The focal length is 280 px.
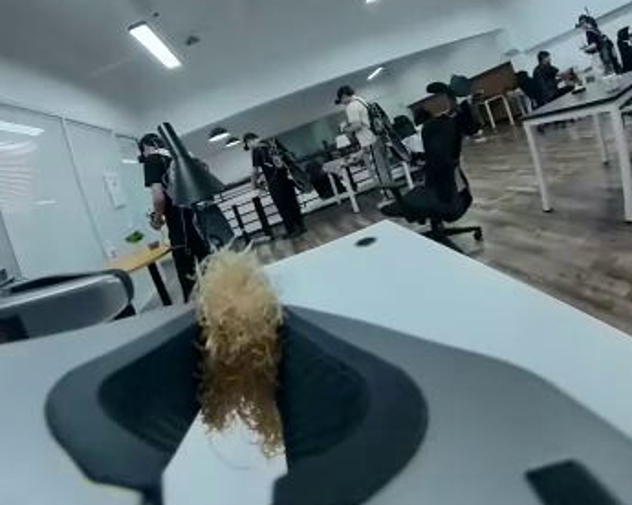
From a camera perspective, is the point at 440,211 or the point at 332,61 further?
the point at 332,61

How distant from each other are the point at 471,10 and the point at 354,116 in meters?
4.248

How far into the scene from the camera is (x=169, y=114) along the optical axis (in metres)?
4.035

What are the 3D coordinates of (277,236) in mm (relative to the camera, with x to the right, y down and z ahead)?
(-562, -221, 4132)

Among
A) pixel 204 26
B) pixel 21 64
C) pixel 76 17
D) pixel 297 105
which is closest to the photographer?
pixel 21 64

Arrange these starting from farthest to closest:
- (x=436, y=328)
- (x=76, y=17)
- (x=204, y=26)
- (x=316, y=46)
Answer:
(x=316, y=46) > (x=204, y=26) > (x=76, y=17) > (x=436, y=328)

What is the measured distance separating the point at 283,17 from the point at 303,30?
43.6cm

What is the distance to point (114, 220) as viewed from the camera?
2.734 m

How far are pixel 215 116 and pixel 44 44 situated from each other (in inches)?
116.04

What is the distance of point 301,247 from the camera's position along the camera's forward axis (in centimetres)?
332.1

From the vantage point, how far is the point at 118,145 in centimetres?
312.0

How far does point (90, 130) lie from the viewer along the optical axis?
2461 millimetres

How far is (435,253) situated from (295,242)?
3.018 metres

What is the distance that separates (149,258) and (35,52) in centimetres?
282.3

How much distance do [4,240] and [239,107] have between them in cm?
404.7

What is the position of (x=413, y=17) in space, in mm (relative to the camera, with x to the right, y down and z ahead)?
(2148, -4238, 4081)

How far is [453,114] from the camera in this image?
1.571 metres

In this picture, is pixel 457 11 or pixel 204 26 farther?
pixel 457 11

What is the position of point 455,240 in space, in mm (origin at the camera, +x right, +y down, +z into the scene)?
(1138, -57, 2280)

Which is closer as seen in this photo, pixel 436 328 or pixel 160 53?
pixel 436 328

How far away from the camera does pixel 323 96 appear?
17.044 ft

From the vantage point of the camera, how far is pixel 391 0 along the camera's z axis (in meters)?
3.900

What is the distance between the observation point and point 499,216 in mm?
2307
